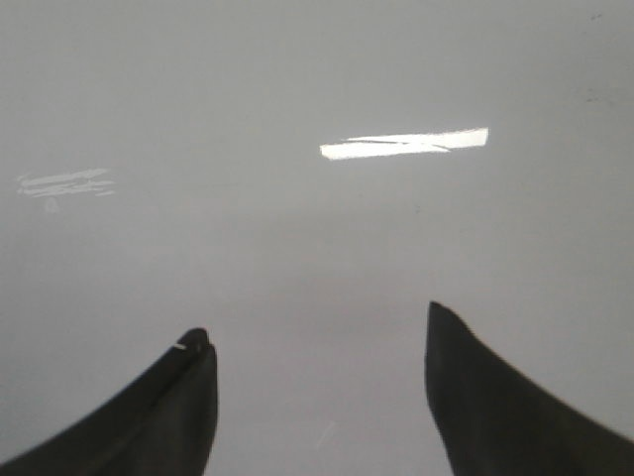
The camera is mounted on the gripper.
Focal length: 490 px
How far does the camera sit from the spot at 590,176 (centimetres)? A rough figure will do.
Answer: 36 centimetres.
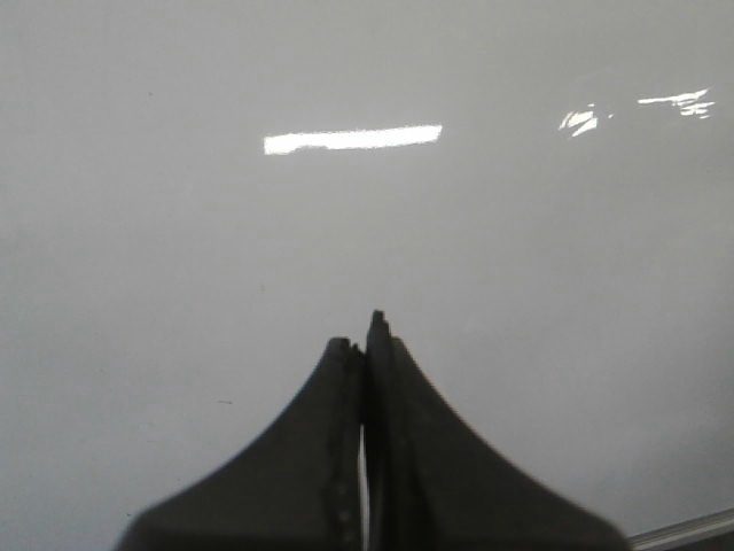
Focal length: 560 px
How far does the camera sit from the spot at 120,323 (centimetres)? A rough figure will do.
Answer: 32 centimetres.
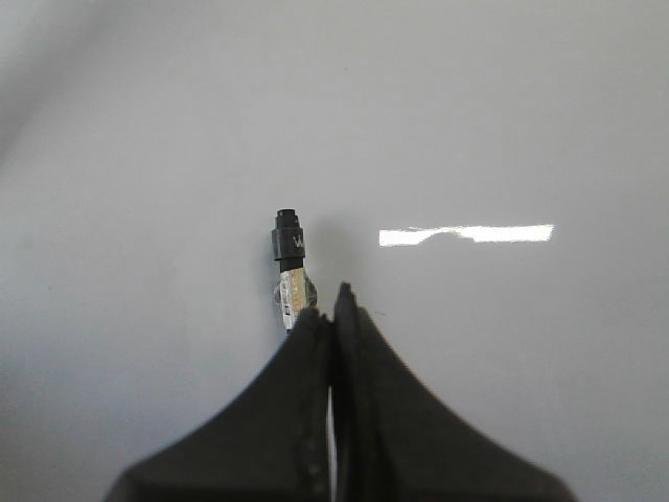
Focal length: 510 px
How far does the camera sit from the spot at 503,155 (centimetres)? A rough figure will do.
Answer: 37 centimetres.
